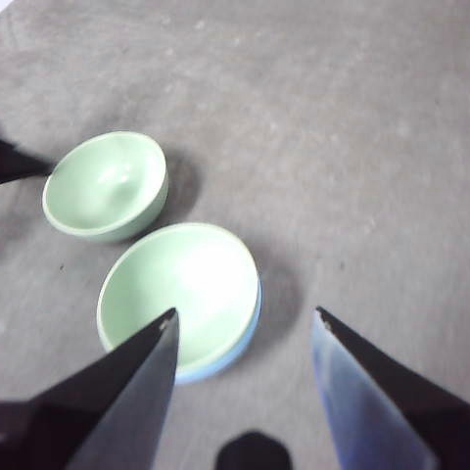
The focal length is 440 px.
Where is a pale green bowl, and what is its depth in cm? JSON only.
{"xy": [105, 191], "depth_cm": 52.1}
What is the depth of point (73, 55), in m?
0.700
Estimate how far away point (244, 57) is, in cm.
61.6
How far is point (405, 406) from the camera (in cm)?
7.9
